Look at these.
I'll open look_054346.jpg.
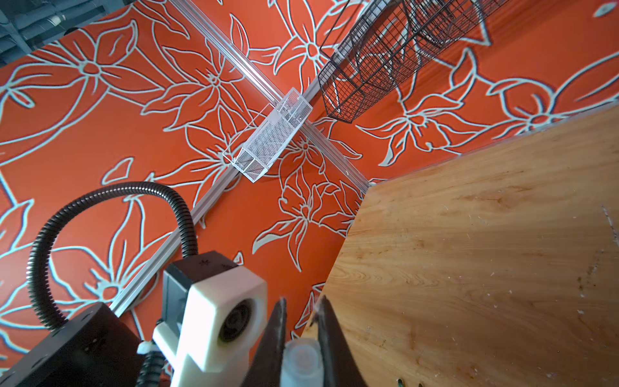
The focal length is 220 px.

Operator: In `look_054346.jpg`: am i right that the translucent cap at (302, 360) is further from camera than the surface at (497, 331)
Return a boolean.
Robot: false
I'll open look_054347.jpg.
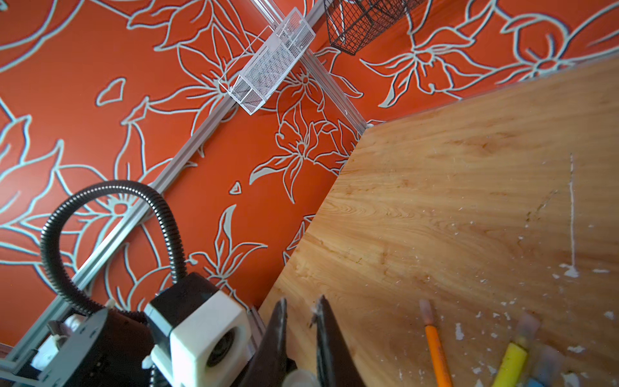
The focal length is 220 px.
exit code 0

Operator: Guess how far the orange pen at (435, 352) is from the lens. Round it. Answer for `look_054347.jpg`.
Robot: about 28 cm
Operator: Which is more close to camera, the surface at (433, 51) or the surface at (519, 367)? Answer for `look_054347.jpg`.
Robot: the surface at (519, 367)
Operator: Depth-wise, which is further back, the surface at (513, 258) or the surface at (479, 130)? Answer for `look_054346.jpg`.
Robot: the surface at (479, 130)
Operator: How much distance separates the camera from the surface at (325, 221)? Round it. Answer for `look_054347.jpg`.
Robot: about 67 cm
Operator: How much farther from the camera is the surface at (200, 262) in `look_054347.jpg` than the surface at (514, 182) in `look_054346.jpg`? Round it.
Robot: 22 cm
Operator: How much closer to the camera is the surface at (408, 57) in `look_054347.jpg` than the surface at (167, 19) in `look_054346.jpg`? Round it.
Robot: 11 cm
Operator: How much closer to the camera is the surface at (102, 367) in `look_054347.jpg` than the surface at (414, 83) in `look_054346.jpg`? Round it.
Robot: 38 cm
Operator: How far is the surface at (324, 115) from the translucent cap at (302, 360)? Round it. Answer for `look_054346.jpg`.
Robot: about 74 cm
